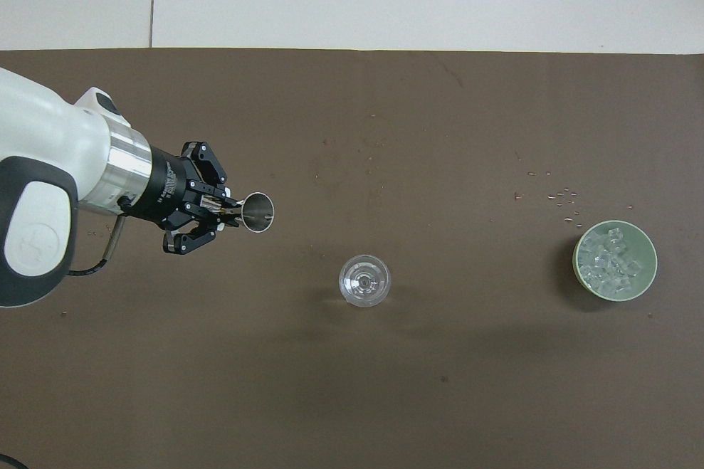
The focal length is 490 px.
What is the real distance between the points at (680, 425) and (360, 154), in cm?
71.5
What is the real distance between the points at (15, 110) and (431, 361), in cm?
68.3
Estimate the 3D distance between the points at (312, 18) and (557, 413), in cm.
83.2
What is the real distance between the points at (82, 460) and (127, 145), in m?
0.632
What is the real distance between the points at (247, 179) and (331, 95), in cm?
21.7
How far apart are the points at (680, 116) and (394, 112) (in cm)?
51.8
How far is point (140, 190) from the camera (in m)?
0.449
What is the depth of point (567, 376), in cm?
83.7
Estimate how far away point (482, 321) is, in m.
0.844
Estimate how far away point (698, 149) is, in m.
0.879
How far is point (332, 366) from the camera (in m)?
0.837
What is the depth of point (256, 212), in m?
0.599
